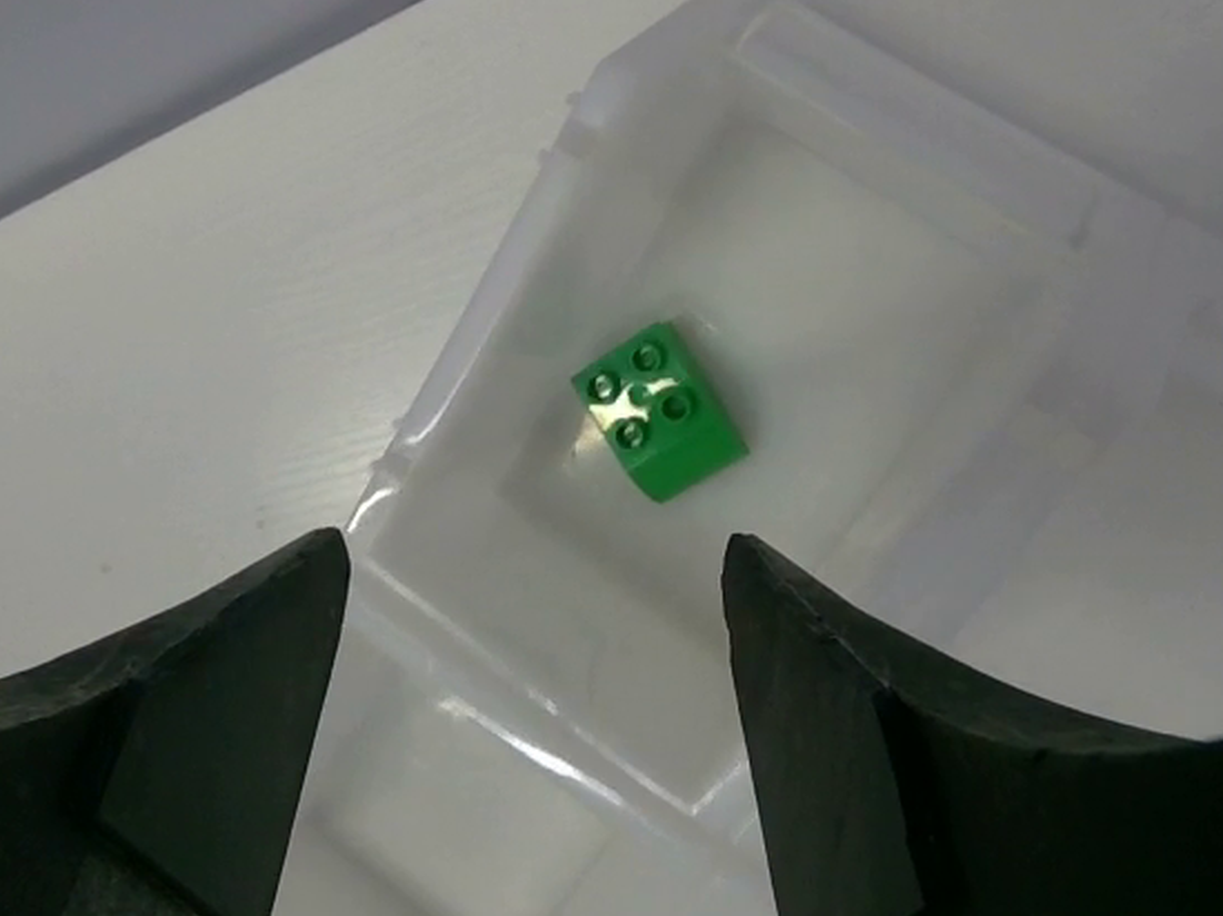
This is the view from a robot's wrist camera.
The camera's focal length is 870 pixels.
Exceeds 70mm in width: the green brick? (Y/N)
Answer:
N
What's the depth of the green brick in this frame? (in mm)
Answer:
251mm
The green brick, length end to end? (in mm)
Answer:
46mm
